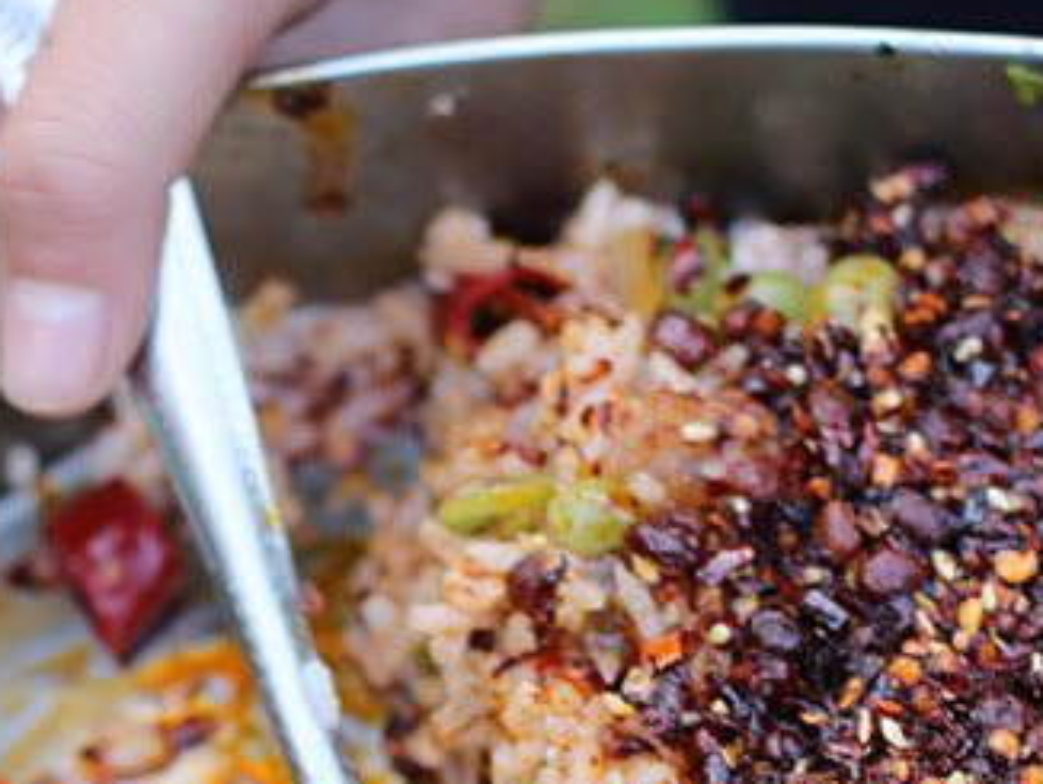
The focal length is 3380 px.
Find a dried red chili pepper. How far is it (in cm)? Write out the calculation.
Position in the image: (116, 561)
Edge pixels: (91, 491), (139, 638)
Apparent size = sqrt((139 - 91)^2 + (638 - 491)^2) = 155 px
True size: about 2.0 cm
Distance from the camera = focal length * true size / apparent size = 3380 * 2.0 / 155 = 43.6 cm
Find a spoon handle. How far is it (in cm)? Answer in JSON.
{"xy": [215, 456], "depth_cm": 40.0}
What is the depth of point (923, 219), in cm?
40.3
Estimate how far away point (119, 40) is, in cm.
38.3
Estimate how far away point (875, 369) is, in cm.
39.1
